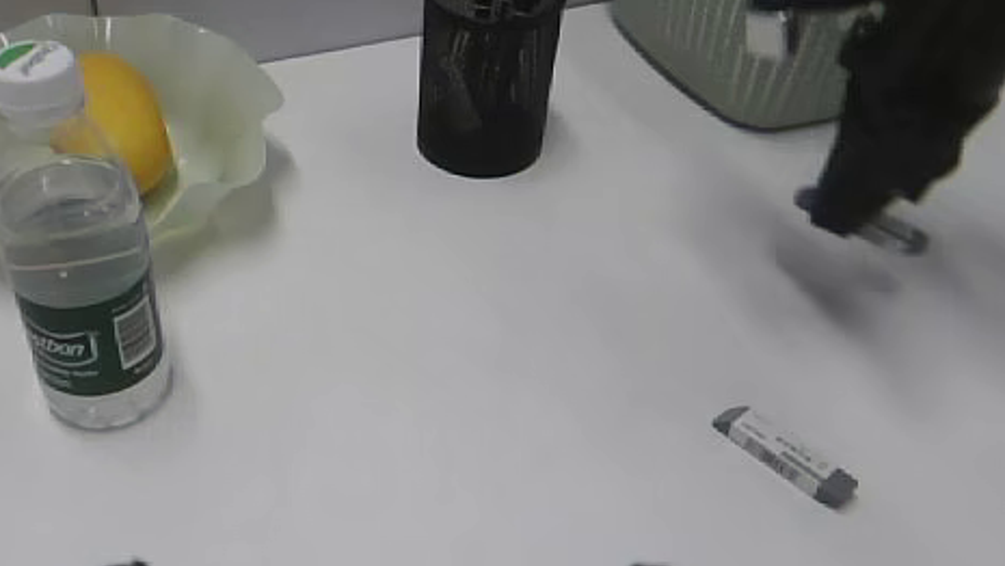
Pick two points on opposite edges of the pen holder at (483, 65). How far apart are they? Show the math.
Actual size ≈ 7.4 cm
Opposite edges: (422, 58), (550, 80)
Size in the image = √((550 - 422)² + (80 - 58)²) = 130 px
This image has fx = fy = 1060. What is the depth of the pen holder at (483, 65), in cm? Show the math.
Depth = focal length × actual size / size in the image = 1060 × 7.4 / 130 = 60.3 cm
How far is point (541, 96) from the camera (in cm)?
61.7
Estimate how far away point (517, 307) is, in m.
0.550
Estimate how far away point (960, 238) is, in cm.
59.8
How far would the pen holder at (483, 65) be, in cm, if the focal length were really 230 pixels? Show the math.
Depth = focal length × actual size / size in the image = 230 × 7.4 / 130 = 13.1 cm
